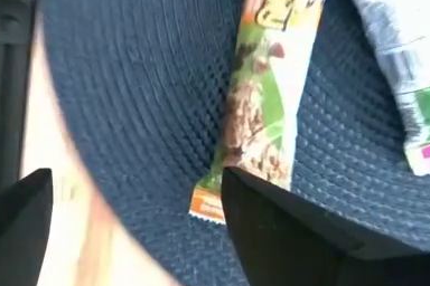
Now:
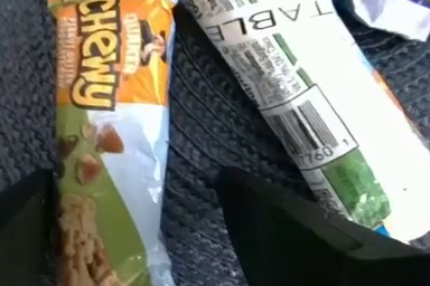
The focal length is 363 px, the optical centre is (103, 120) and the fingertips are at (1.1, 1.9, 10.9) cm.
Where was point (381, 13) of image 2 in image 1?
out of view
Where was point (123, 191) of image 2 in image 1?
[279, 83]
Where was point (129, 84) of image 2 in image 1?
[297, 16]
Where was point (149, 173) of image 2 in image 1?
[297, 75]
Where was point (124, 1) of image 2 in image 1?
out of view
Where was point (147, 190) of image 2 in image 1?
[294, 84]
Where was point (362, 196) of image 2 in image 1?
out of view
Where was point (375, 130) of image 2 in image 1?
out of view
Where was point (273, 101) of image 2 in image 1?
[391, 43]
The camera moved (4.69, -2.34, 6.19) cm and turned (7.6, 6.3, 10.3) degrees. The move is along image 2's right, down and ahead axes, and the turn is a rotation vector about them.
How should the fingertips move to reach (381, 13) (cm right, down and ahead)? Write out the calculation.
Match in image 1: out of view, so can't triangulate
Estimated depth ≈ 9.8 cm
Right of the camera = (x - centre x) × depth / focal length = (381 - 103) × 9.8 / 363 = 7.5 cm
Down from the camera = (y - centre y) × depth / focal length = (13 - 120) × 9.8 / 363 = -2.9 cm
From the fingertips = (right, down, depth) - fingertips = (7.5, -2.9, 9.8) - (1.1, 1.9, 10.9) = (6.4, -4.8, -1.1) cm
Between the fingers? no
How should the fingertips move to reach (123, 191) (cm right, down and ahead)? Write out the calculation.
Match in image 1: (279, 83)
Lens distortion: small
With the camera's turn undone = (279, 83) rotated by (-7.6, -6.3, -10.3) degrees = (226, 106)
Disparity in x = 226 - 123 = 103 px
Pixels from centre = 226 - 103 = 123 px
Depth = (focal length × move right - pixels from centre × move ahead) / disparity = (363 × 4.69 - 123 × 6.19) / 103 = (1702.47 - 761.37) / 103 = 941.1 / 103 = 9.1 cm
Right of the camera = (x - centre x) × depth / focal length = (123 - 103) × 9.1 / 363 = 0.5 cm
Down from the camera = (y - centre y) × depth / focal length = (191 - 120) × 9.1 / 363 = 1.8 cm
From the fingertips = (right, down, depth) - fingertips = (0.5, 1.8, 9.1) - (1.1, 1.9, 10.9) = (-0.6, -0.1, -1.8) cm
Between the fingers? yes
